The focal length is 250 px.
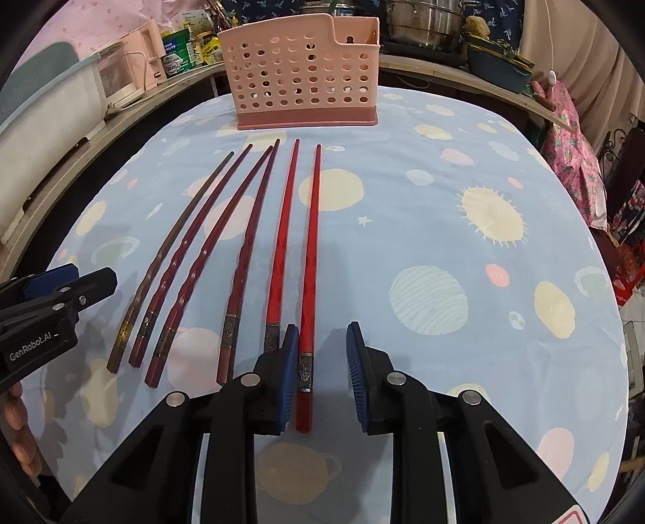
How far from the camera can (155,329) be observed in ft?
0.440

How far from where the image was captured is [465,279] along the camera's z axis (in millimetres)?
142

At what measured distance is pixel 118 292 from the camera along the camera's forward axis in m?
0.153

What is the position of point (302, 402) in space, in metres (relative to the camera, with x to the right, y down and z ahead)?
(-0.011, 0.064, 0.109)

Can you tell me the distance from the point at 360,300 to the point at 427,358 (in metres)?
0.050

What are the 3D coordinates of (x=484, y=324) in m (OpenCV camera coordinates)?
(0.095, 0.032, 0.124)

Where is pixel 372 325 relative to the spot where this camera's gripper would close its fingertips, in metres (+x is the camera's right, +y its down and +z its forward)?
(0.025, -0.007, 0.002)

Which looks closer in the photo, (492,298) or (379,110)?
(492,298)

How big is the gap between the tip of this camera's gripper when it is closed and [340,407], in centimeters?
3.7

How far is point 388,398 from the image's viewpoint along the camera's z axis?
0.228 feet

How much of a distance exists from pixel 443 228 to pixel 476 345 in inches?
3.42

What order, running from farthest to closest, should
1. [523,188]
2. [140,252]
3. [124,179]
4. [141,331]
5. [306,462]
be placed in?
[124,179]
[523,188]
[140,252]
[141,331]
[306,462]

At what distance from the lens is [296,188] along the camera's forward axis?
0.649ft

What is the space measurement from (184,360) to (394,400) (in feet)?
0.389

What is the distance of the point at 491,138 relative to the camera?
0.260m

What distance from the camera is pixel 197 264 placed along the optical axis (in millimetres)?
158

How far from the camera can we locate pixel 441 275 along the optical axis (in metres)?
0.145

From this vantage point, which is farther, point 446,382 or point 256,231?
point 256,231

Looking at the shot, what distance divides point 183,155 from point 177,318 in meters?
0.236

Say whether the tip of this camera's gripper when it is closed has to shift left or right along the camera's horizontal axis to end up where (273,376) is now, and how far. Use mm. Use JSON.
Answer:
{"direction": "left", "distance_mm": 18}

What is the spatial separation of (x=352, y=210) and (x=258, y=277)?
83 millimetres

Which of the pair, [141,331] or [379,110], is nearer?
[141,331]

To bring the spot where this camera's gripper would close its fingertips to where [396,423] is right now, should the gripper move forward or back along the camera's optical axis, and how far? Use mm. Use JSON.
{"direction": "back", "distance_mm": 69}

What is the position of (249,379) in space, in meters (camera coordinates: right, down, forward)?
(-0.025, 0.036, 0.074)

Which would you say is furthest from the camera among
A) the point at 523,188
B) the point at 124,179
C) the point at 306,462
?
the point at 124,179

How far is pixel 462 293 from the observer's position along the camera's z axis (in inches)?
5.39

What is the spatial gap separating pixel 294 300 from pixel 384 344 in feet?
0.183
